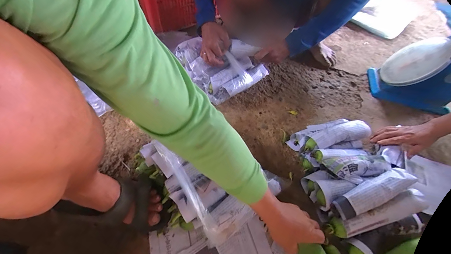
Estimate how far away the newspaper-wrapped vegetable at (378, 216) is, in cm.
47.1
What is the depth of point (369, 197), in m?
0.449
